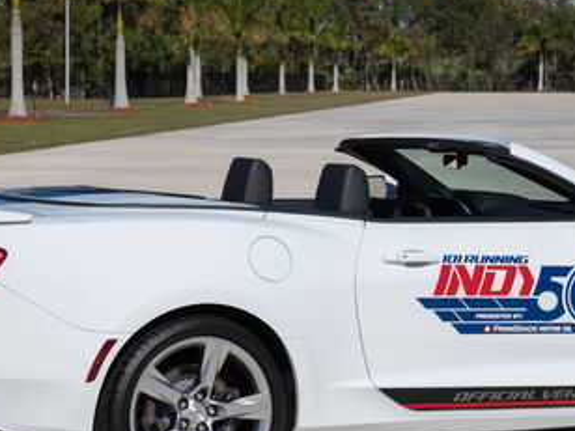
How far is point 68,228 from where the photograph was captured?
532 cm

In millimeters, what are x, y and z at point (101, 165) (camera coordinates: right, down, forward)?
(-3293, -893, 27415)

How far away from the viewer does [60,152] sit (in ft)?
105

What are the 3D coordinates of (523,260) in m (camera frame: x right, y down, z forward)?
(0.91, 0.17, 5.87)

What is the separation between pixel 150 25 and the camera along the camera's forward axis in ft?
244

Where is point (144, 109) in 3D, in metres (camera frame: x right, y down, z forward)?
(-6.72, -5.01, 72.75)

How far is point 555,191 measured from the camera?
6.13m

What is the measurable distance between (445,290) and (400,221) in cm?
32

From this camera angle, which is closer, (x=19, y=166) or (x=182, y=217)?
(x=182, y=217)

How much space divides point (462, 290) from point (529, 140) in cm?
3185

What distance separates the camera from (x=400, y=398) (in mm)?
5737

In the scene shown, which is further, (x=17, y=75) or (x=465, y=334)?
(x=17, y=75)

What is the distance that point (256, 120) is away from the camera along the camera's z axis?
182ft

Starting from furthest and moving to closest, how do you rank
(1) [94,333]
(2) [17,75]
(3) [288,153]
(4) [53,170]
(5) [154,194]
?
(2) [17,75], (3) [288,153], (4) [53,170], (5) [154,194], (1) [94,333]

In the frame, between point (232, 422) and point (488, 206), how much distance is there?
1613mm

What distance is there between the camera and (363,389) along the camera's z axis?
18.7 feet

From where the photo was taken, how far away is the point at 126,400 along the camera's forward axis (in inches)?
209

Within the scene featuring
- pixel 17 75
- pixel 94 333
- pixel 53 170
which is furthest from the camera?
pixel 17 75

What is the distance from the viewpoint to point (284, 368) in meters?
5.64

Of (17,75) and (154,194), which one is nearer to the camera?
(154,194)

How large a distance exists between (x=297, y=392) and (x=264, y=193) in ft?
3.65

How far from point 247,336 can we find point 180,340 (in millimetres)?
253

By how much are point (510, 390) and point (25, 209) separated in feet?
6.43
